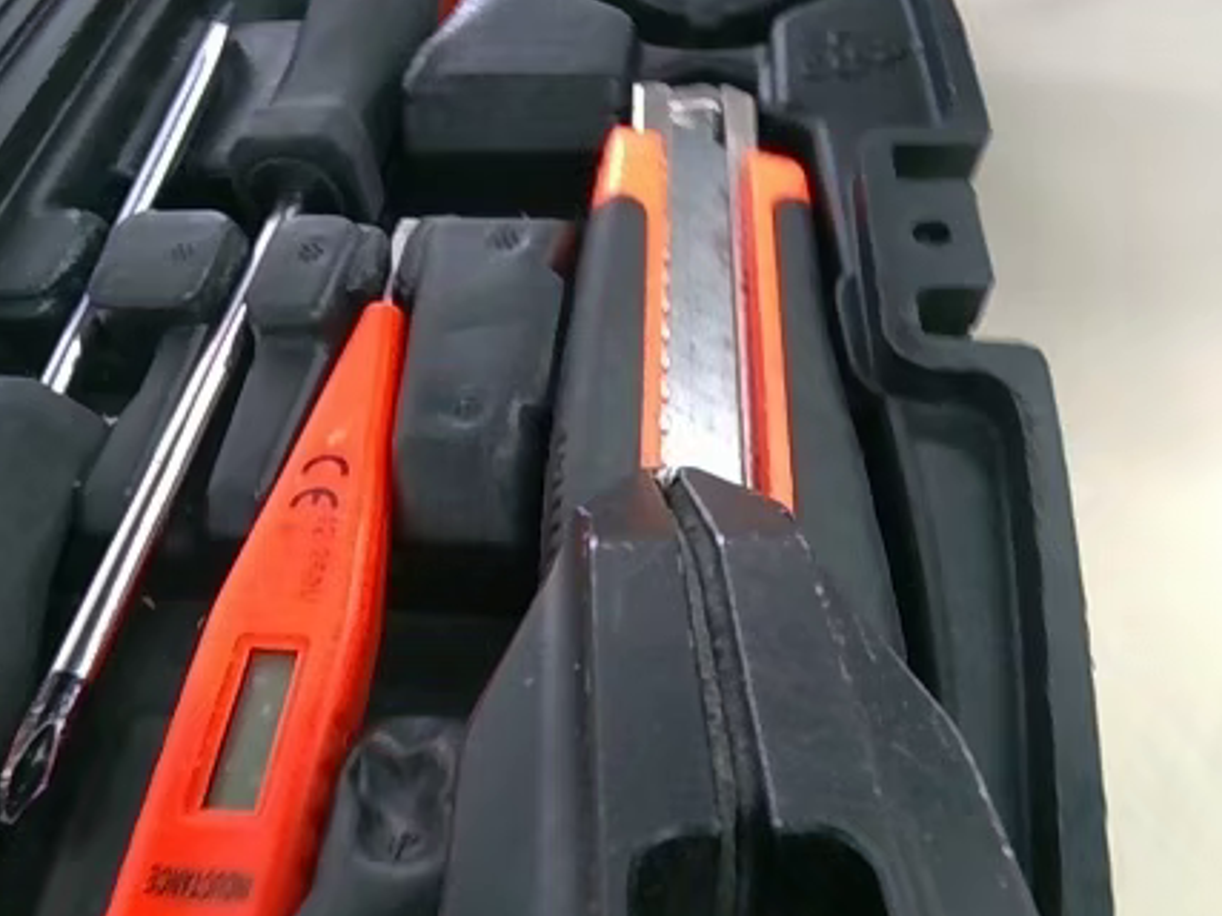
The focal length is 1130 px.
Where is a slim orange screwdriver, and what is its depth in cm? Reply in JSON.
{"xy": [247, 737], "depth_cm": 10.9}
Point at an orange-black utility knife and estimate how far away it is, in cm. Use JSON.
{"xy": [696, 279], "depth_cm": 13.9}
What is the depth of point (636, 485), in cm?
10.1
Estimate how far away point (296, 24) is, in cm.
20.7
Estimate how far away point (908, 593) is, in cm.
11.6
